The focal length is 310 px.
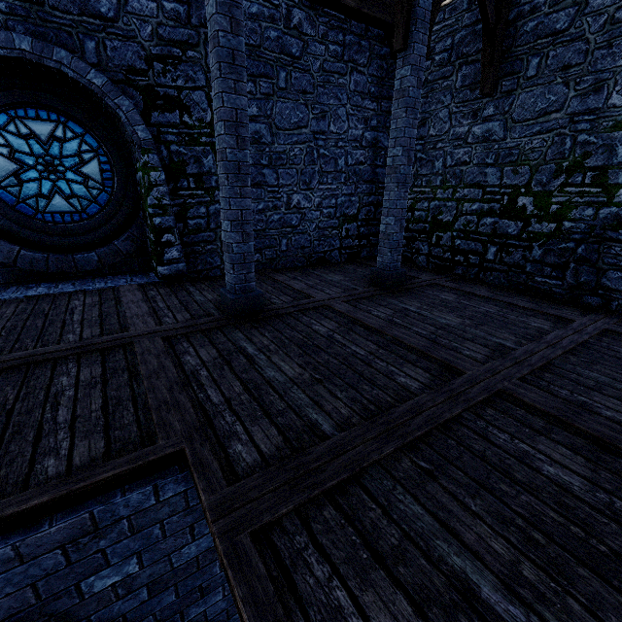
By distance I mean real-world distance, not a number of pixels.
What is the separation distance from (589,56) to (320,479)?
25.5ft

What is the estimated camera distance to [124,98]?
5387mm

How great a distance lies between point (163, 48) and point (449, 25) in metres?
6.20

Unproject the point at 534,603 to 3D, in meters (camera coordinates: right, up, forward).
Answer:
(1.07, -1.40, 1.49)

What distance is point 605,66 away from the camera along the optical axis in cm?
509

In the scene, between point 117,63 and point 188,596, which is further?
point 117,63

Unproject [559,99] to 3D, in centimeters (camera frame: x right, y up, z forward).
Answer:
(452, 384, 566)

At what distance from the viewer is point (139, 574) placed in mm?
2367

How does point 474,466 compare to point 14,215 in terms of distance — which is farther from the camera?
point 14,215

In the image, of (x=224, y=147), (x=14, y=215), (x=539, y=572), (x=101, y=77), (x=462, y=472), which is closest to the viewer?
(x=539, y=572)

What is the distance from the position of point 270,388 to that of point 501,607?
2193mm

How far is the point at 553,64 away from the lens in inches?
222

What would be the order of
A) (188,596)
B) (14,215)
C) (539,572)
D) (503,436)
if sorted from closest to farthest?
(539,572) → (503,436) → (188,596) → (14,215)

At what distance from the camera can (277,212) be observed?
7.66 m

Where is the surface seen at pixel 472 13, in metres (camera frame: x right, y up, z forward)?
(3.43, 6.31, 6.59)

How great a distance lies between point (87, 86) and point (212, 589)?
718cm

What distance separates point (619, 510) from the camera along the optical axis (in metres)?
1.95

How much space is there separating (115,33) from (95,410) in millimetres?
6126

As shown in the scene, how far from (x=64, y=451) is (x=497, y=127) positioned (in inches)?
343

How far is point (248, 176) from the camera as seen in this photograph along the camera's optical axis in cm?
431

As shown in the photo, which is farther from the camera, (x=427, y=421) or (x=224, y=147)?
(x=224, y=147)

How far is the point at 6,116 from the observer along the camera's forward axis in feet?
18.1

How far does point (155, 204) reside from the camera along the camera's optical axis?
598 cm
